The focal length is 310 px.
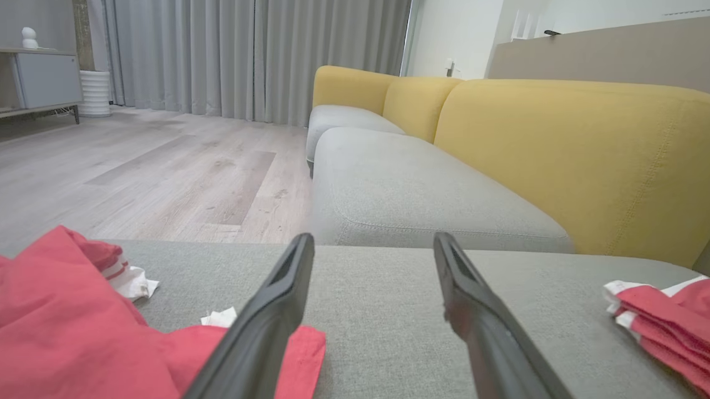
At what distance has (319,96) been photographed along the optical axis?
9.043 feet

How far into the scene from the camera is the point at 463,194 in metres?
0.693

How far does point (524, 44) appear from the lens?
1452 mm

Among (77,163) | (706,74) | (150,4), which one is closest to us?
(706,74)

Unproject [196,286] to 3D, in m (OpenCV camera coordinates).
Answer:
(-0.144, 0.079, 0.279)

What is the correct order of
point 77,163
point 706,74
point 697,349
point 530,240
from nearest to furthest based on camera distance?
point 697,349
point 530,240
point 706,74
point 77,163

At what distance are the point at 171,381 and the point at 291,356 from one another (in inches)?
2.51

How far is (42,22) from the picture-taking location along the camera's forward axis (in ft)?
7.489

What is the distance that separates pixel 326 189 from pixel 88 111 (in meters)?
2.808

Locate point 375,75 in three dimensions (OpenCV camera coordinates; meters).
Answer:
(0.177, -1.063, 2.689)

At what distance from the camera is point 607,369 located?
220 mm

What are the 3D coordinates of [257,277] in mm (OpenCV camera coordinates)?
(-95, 77, 300)

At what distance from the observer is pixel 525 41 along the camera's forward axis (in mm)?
1446

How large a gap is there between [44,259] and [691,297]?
0.535 meters

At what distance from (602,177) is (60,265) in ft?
2.850

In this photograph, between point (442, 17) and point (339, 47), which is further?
point (339, 47)

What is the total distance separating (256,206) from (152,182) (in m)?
0.535

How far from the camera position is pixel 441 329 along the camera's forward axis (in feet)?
0.813

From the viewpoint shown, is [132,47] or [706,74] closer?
[706,74]

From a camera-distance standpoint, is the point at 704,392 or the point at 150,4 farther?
the point at 150,4

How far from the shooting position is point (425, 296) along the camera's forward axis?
0.290 meters

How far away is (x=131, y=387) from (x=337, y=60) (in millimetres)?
3608

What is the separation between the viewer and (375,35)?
3357mm
